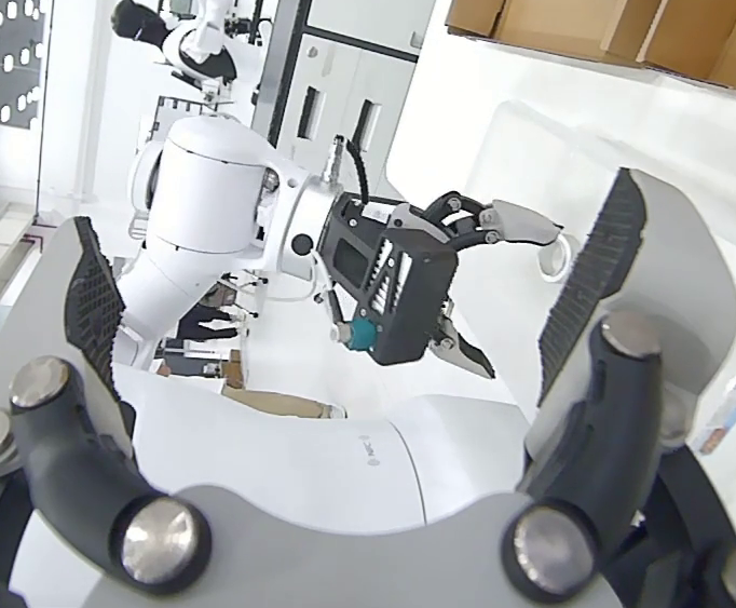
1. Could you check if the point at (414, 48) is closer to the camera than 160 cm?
yep
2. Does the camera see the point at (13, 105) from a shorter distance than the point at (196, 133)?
nope
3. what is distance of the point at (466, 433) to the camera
roughly 54.8 cm
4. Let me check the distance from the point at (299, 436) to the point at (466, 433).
roughly 16.4 cm
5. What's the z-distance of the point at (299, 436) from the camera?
roughly 51.7 cm
